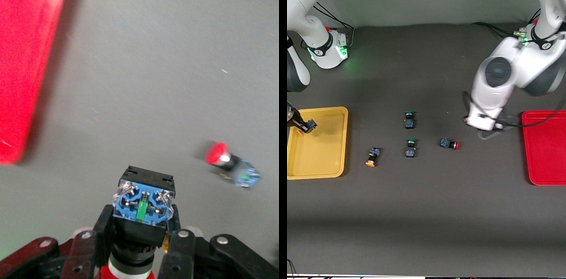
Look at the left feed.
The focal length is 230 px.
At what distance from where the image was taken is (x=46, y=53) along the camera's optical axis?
35.1 cm

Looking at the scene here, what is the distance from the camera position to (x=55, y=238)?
43.7cm

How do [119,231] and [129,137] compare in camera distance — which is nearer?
[119,231]

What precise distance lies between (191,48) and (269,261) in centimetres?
38.9

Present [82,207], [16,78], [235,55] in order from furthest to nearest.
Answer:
[82,207], [16,78], [235,55]

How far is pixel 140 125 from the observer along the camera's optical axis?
1.189 ft

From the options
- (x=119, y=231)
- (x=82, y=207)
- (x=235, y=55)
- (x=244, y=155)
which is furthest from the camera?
(x=82, y=207)

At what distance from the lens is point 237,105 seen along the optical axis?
13.08 inches

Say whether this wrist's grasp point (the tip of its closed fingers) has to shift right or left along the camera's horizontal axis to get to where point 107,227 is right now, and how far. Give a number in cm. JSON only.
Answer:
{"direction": "left", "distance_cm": 2.0}

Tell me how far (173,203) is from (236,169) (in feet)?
0.402

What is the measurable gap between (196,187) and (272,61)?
22.4 centimetres

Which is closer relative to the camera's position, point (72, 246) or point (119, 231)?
point (72, 246)

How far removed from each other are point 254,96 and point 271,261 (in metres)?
0.297

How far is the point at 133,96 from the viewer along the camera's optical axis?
353mm

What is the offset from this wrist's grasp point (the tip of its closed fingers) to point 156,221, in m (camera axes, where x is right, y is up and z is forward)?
(0.009, 0.015, -0.029)

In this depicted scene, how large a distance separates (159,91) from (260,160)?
0.194 meters

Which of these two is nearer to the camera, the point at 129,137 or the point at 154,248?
the point at 154,248

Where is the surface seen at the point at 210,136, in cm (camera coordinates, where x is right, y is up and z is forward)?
(11.2, 0.5, 34.9)

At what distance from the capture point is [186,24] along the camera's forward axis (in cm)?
31.7

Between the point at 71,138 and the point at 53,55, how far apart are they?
132 mm

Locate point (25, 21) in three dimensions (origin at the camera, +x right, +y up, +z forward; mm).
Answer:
(-171, 176, 350)

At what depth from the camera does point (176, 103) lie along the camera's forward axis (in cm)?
34.6

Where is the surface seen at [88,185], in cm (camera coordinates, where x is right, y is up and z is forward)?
(-9.0, -8.1, 40.1)

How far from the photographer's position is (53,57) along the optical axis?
357mm

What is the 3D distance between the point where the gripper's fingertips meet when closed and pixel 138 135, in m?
0.215

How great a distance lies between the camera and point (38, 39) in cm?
35.3

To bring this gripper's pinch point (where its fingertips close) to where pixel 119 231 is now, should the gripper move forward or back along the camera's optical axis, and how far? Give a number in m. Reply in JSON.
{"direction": "back", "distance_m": 0.023}
